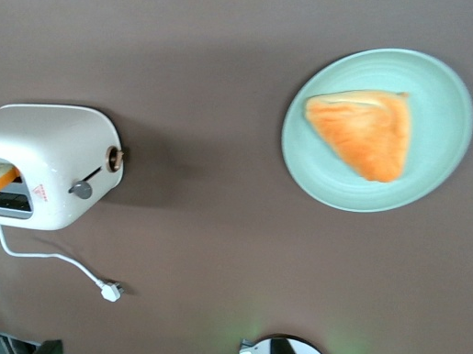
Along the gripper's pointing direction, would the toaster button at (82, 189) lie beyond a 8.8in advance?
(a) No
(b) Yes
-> (b)
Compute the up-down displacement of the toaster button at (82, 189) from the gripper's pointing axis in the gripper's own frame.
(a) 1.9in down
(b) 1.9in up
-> (b)
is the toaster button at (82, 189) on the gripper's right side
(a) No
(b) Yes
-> (a)
